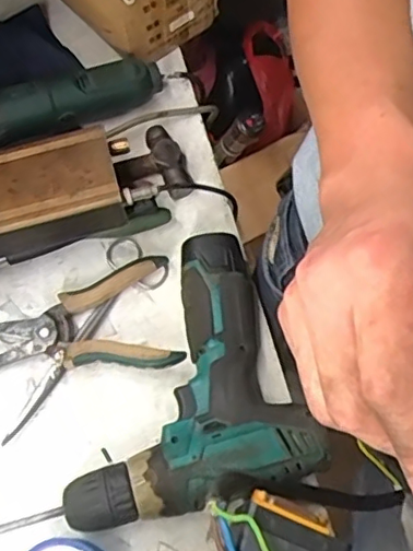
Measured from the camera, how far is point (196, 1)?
23.79 inches

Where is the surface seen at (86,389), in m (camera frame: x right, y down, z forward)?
(-0.096, 0.091, 0.505)

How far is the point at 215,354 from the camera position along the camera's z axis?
473mm

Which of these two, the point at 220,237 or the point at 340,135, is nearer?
the point at 340,135

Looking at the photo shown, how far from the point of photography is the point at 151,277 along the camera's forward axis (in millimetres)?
537

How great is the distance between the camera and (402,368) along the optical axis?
0.21 m

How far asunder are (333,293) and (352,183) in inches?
2.99

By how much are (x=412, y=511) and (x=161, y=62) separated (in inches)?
20.29

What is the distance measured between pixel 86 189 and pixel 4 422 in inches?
7.53

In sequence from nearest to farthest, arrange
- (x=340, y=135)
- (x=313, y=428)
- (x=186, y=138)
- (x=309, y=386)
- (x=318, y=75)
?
(x=309, y=386) < (x=340, y=135) < (x=318, y=75) < (x=313, y=428) < (x=186, y=138)

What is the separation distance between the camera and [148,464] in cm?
44.4

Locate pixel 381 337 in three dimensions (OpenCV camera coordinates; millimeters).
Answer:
(57, 20, 212)

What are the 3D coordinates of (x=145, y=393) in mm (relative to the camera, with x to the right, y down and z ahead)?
(-49, 93, 506)

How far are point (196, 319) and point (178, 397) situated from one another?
0.195 feet

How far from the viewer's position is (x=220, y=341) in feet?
1.56

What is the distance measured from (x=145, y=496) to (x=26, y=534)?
0.328 feet

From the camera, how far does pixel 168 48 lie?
62.8cm

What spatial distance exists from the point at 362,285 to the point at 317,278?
0.76 inches

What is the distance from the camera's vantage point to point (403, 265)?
0.22 m

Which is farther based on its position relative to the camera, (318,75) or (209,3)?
(209,3)

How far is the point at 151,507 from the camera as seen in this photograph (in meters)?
0.44

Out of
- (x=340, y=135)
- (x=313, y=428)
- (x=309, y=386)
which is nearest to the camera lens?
(x=309, y=386)

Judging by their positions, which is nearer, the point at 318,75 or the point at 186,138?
the point at 318,75
